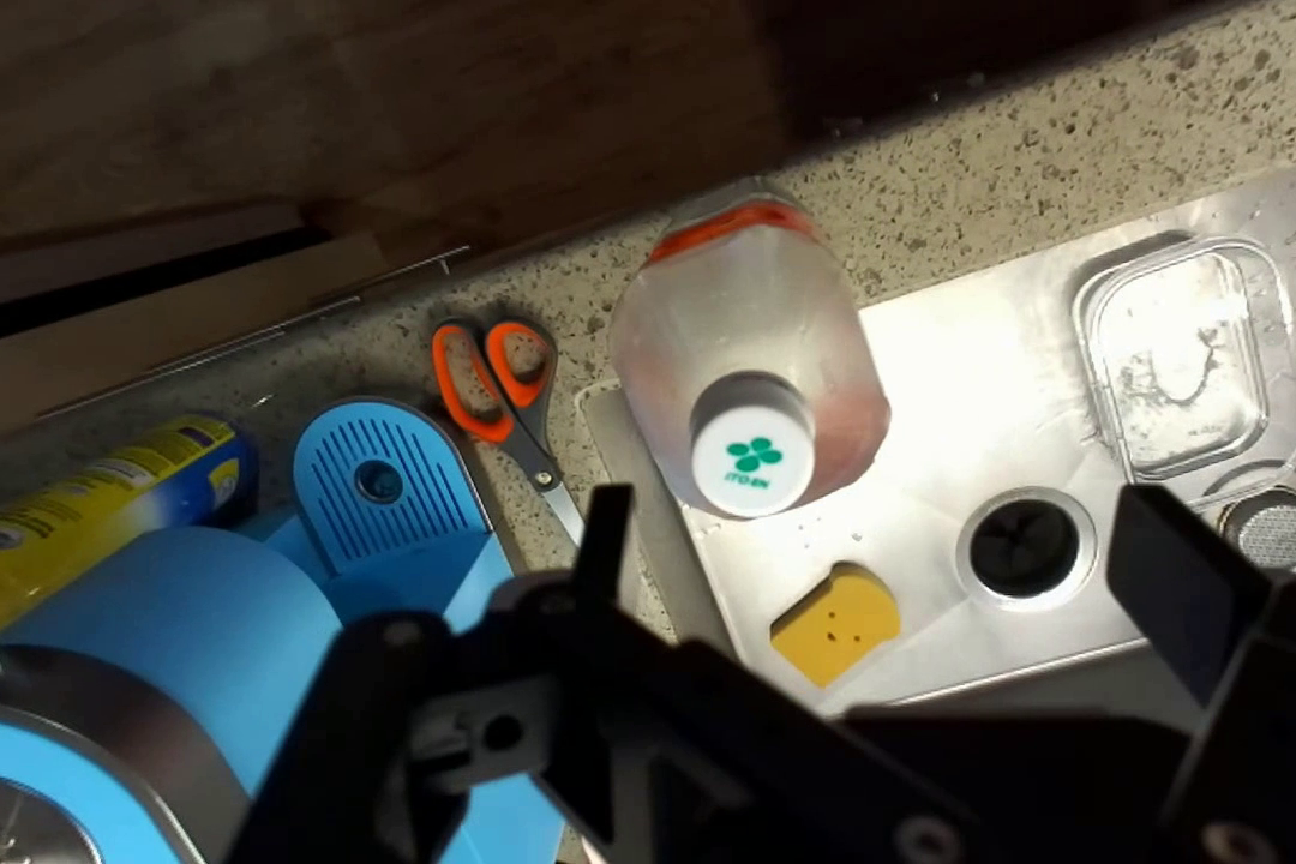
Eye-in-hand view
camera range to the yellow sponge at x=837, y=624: 72.6 cm.
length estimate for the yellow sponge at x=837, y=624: 10.3 cm.
